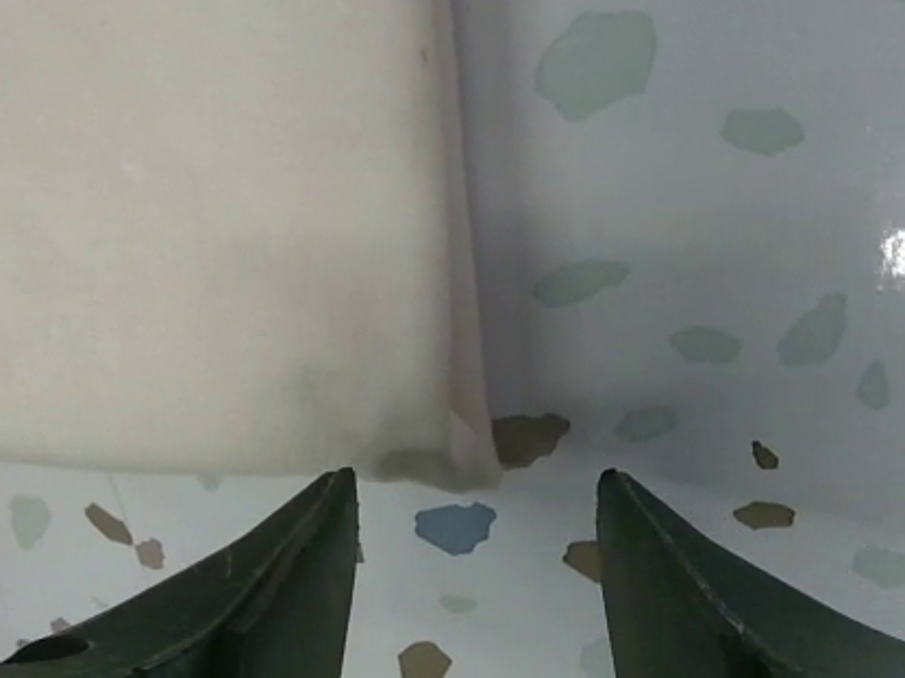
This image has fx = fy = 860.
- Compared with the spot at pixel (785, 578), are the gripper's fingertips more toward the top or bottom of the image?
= top
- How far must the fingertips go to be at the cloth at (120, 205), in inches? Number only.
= 3.1
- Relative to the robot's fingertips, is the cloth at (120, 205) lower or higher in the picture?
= higher
